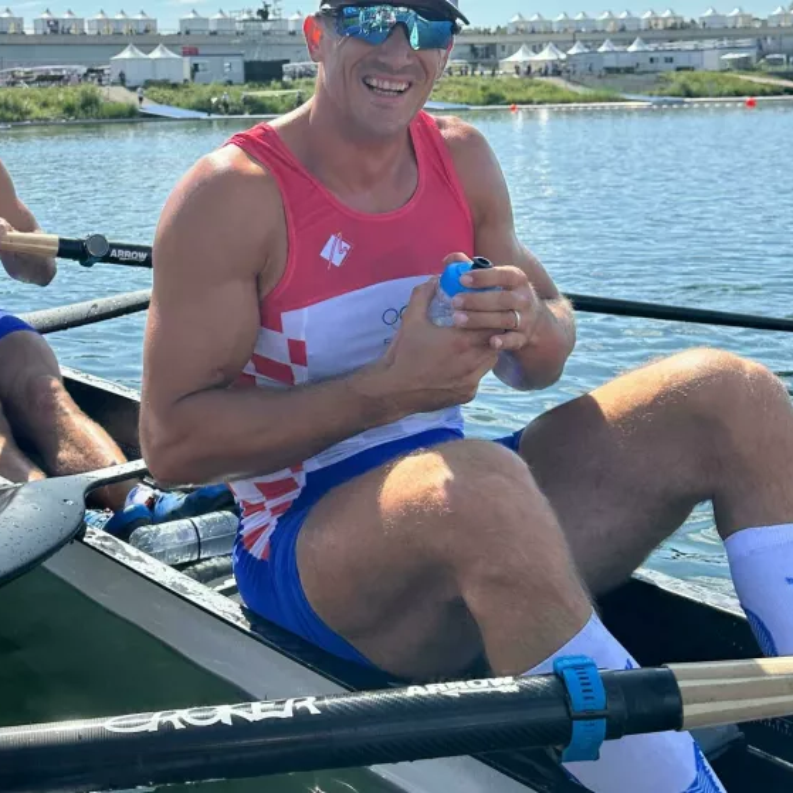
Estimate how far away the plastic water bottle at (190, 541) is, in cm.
383.4
